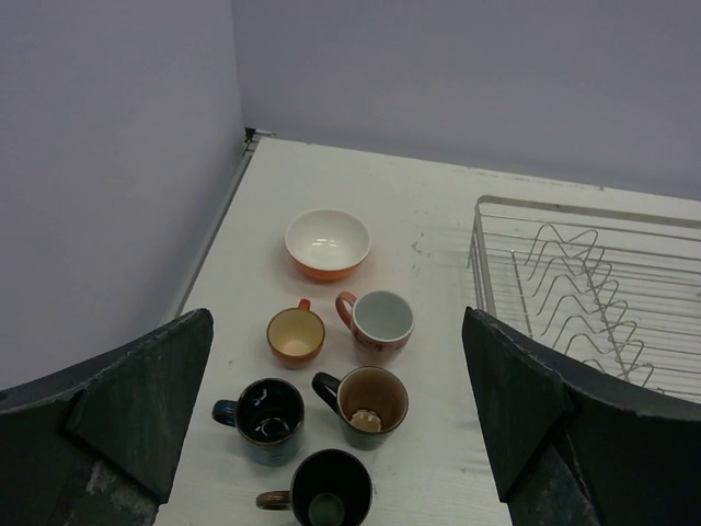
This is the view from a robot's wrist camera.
direct distance the surface at 406,453–the surface at 119,293 (metres) ... 0.36
direct distance the surface at 199,276–the surface at 191,429 (metres) ... 0.21
direct distance the surface at 646,495–the surface at 288,220 (metres) ... 0.63
distance from camera to the surface at 191,429 (metres) ... 0.45
depth of the surface at 410,441 (metres) ... 0.46
camera-to-surface at 199,276 distance (metres) ... 0.58
the surface at 406,453 z-depth (metres) ... 0.45
